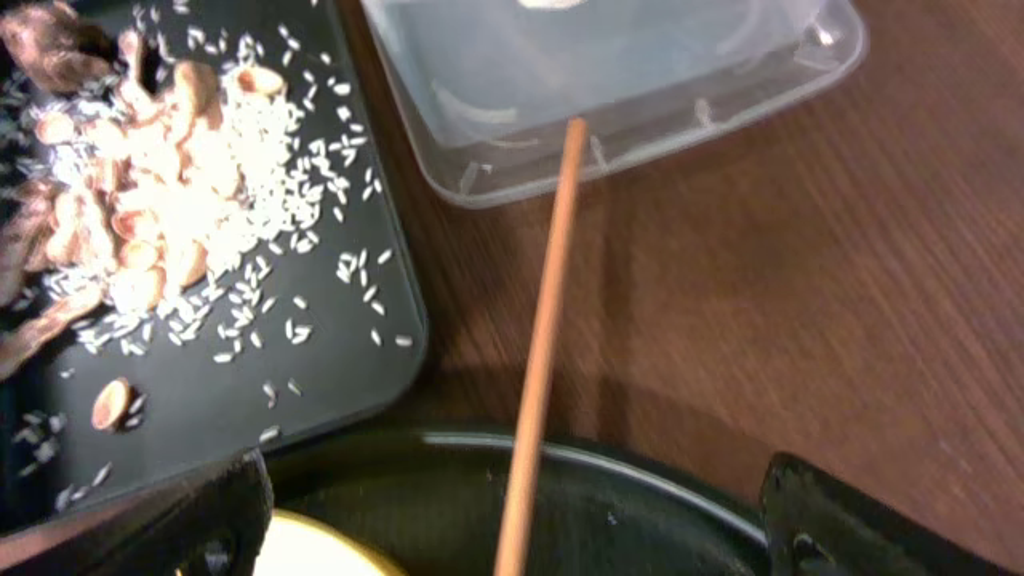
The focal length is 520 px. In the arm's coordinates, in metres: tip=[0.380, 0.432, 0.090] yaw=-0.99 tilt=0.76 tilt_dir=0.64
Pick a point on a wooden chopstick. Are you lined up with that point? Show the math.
Wooden chopstick: at (514, 543)
Where the gripper would land if lowered vertically: (520, 471)
Offset right in the picture ≈ -0.001 m
Offset up in the picture ≈ -0.020 m
Picture right, in the arm's axes = (cos(yaw), sin(yaw)) = (cos(-0.99), sin(-0.99)) = (0.549, -0.836)
Picture up, in the arm's axes = (-sin(yaw), cos(yaw)) = (0.836, 0.549)
Move = offset right × picture right + offset up × picture up = -0.001 × (0.549, -0.836) + (-0.020) × (0.836, 0.549) = (-0.017, -0.010) m
New position = tip + move = (0.380, 0.432) + (-0.017, -0.010) = (0.363, 0.422) m
Distance to move = √((-0.017)² + (-0.010)²) = 0.01972 m
Lined up (within 0.02 m)? 0.01972 < 0.02, so yes
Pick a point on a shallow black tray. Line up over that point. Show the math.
Shallow black tray: at (208, 415)
Where the gripper would land if lowered vertically: (520, 471)
Offset right in the picture ≈ -0.117 m
Offset up in the picture ≈ 0.018 m
Picture right, in the arm's axes = (cos(yaw), sin(yaw)) = (cos(-0.99), sin(-0.99)) = (0.549, -0.836)
Picture up, in the arm's axes = (-sin(yaw), cos(yaw)) = (0.836, 0.549)
Move = offset right × picture right + offset up × picture up = -0.117 × (0.549, -0.836) + 0.018 × (0.836, 0.549) = (-0.049, 0.108) m
New position = tip + move = (0.380, 0.432) + (-0.049, 0.108) = (0.331, 0.540) m
Distance to move = √((-0.049)² + 0.108²) = 0.119 m
Lined up to begin with (within 0.02 m)? 0.119 ≥ 0.02, so no
